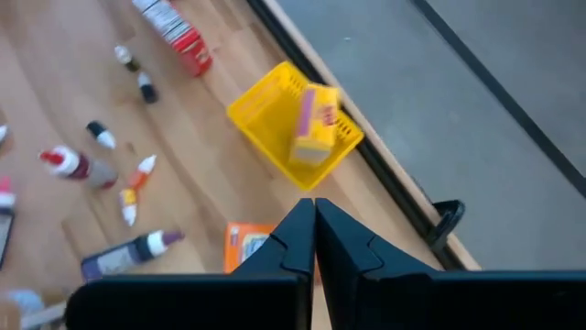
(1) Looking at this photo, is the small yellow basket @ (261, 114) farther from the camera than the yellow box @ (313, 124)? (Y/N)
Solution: Y
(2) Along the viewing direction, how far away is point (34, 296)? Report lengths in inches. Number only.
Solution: 12.6
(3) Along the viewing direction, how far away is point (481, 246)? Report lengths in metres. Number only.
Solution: 1.252
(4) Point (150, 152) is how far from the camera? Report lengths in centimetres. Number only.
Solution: 42.8
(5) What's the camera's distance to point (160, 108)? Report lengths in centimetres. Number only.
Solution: 44.6
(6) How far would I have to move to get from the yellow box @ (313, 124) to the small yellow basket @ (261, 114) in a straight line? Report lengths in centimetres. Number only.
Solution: 15.1
